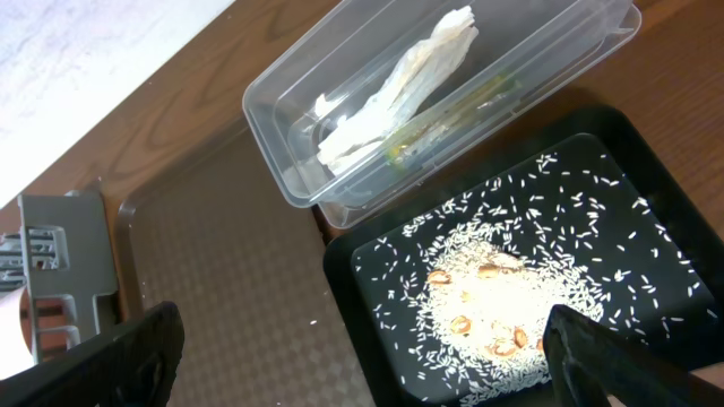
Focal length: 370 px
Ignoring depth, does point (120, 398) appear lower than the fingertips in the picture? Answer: Yes.
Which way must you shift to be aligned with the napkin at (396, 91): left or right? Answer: Pretty sure it's right.
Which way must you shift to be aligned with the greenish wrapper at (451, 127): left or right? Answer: Pretty sure it's right.
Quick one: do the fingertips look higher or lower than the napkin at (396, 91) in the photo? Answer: In the photo, the fingertips appear lower than the napkin at (396, 91).
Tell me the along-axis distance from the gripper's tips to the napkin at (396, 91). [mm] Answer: Approximately 298 millimetres.
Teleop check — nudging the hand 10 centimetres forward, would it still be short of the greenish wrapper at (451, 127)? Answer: yes
